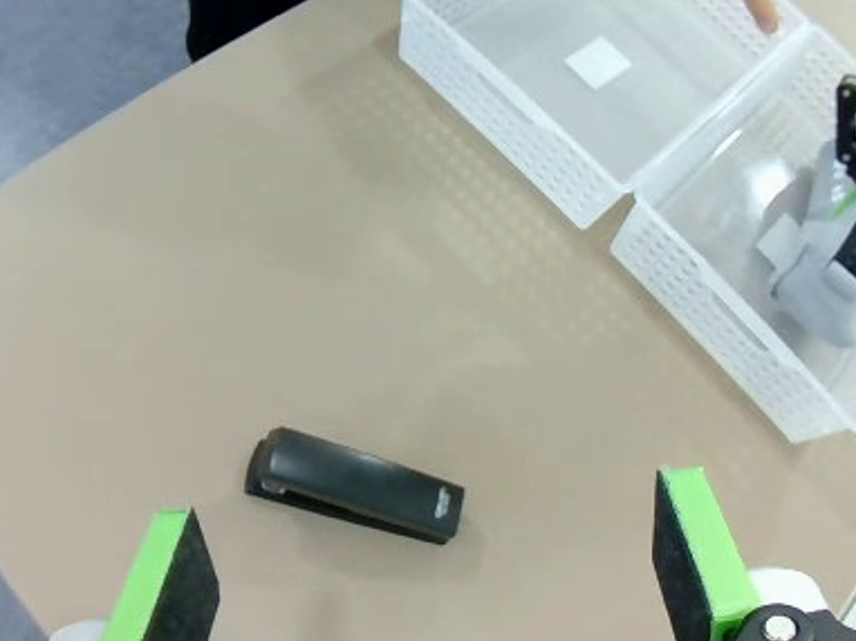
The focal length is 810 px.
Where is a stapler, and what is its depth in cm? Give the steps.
Location: (352, 485)
Opposite edges: (252, 457), (460, 514)
Span in pixels = √((460 - 252)² + (514 - 457)²) = 216 px
Actual span ≈ 11.6 cm
Distance = focal length · actual span / span in pixels = 810 · 11.6 / 216 = 43.5 cm
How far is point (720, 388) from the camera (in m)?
0.521
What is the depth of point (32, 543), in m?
0.420
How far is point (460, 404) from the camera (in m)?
0.492
